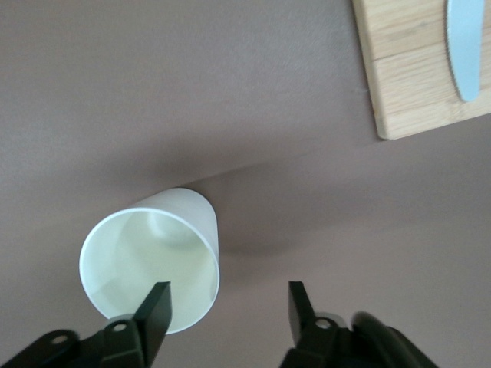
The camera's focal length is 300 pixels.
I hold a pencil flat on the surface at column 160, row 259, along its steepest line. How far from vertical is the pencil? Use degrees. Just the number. 17
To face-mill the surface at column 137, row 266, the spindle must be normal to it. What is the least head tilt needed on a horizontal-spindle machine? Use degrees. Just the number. 12
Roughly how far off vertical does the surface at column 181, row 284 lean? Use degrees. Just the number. 14
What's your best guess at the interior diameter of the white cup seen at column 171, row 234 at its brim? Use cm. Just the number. 7.2
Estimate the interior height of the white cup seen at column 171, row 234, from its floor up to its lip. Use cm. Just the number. 7.6
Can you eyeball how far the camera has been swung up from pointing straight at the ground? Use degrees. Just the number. 13
